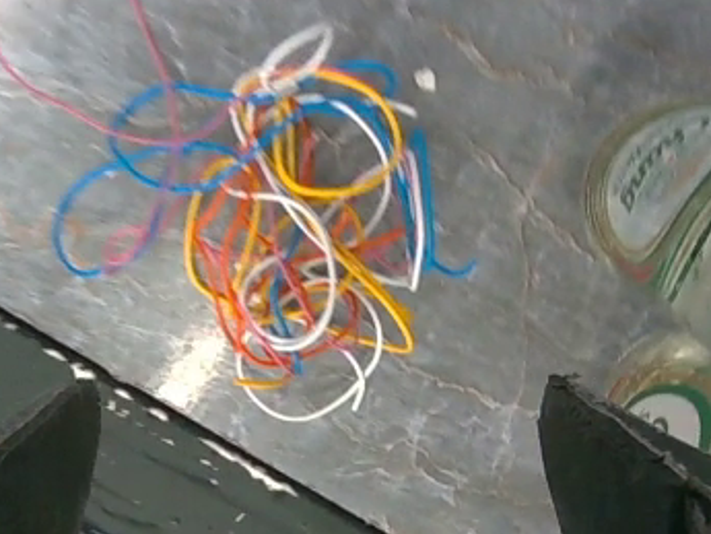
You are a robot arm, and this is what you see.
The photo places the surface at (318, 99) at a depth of 0.268 metres.
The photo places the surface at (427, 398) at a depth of 0.309 metres.
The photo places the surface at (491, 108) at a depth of 0.277 metres.
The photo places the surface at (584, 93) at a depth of 0.278 metres.
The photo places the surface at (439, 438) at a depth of 0.314 metres.
